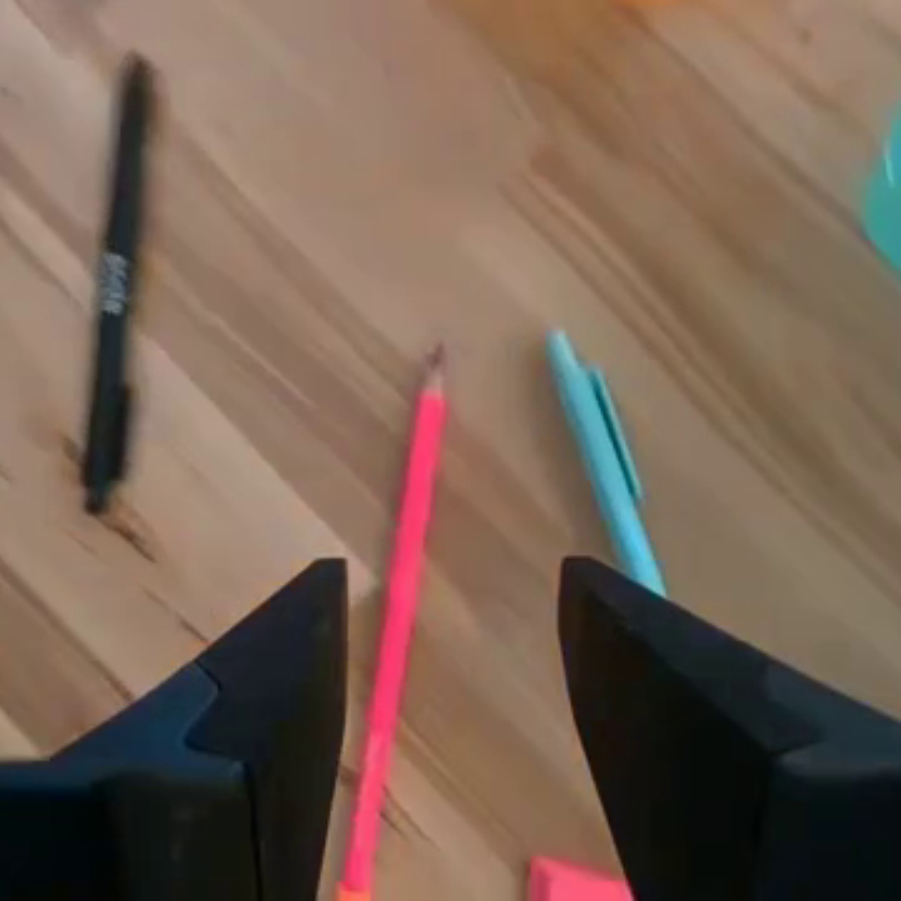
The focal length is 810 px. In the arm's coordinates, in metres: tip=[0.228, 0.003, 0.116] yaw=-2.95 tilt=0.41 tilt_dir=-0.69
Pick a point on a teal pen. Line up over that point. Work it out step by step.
Teal pen: pixel (601, 464)
Spot straight below the gripper: (543, 498)
Gap right in the image ≈ 0.016 m
Gap up in the image ≈ 0.010 m
Image right, in the arm's axes = (cos(yaw), sin(yaw)) = (cos(-2.95), sin(-2.95)) = (-0.982, -0.190)
Image up, in the arm's axes = (-sin(yaw), cos(yaw)) = (0.190, -0.982)
Move = gap right × image right + gap up × image up = 0.016 × (-0.982, -0.190) + 0.010 × (0.190, -0.982) = (-0.014, -0.013) m
New position = tip + move = (0.228, 0.003) + (-0.014, -0.013) = (0.214, -0.010) m
Distance to move = √((-0.014)² + (-0.013)²) = 0.019 m
Lined up already (within 0.02 m)? 0.019 < 0.02, so yes
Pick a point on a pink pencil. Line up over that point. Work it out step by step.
Pink pencil: pixel (404, 576)
Spot straight below the gripper: (543, 498)
Gap right in the image ≈ -0.040 m
Gap up in the image ≈ -0.025 m
Image right, in the arm's axes = (cos(yaw), sin(yaw)) = (cos(-2.95), sin(-2.95)) = (-0.982, -0.190)
Image up, in the arm's axes = (-sin(yaw), cos(yaw)) = (0.190, -0.982)
Move = gap right × image right + gap up × image up = -0.040 × (-0.982, -0.190) + (-0.025) × (0.190, -0.982) = (0.035, 0.032) m
New position = tip + move = (0.228, 0.003) + (0.035, 0.032) = (0.263, 0.035) m
Distance to move = √(0.035² + 0.032²) = 0.047 m
Lined up already (within 0.02 m)? 0.047 ≥ 0.02, so no
